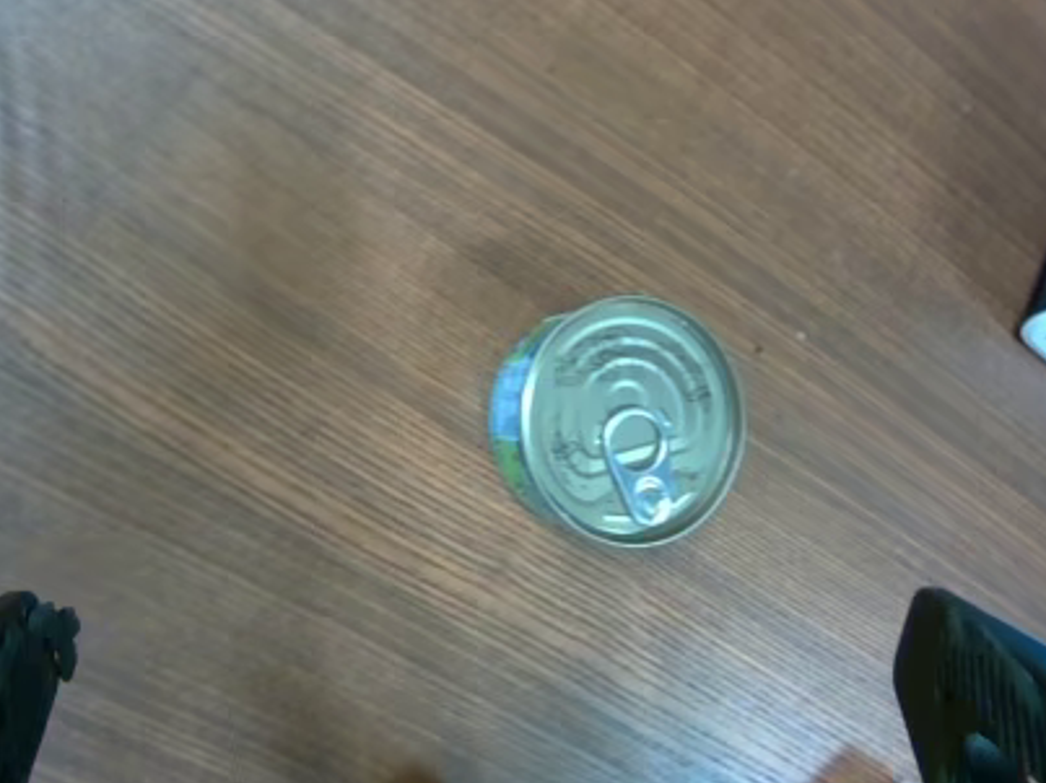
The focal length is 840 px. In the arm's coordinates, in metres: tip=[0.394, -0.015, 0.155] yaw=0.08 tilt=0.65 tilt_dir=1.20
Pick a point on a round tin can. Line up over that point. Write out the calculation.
Round tin can: pixel (619, 400)
Going straight down, the gripper lands at: (302, 511)
Error right in the image ≈ 0.090 m
Error up in the image ≈ 0.034 m
Image right, in the arm's axes = (cos(yaw), sin(yaw)) = (cos(0.08), sin(0.08)) = (0.997, 0.080)
Image up, in the arm's axes = (-sin(yaw), cos(yaw)) = (-0.080, 0.997)
Move = error right × image right + error up × image up = 0.090 × (0.997, 0.080) + 0.034 × (-0.080, 0.997) = (0.087, 0.041) m
New position = tip + move = (0.394, -0.015) + (0.087, 0.041) = (0.481, 0.026) m
Length of the move = √(0.087² + 0.041²) = 0.096 m
Lined up already (within 0.02 m)? 0.096 ≥ 0.02, so no
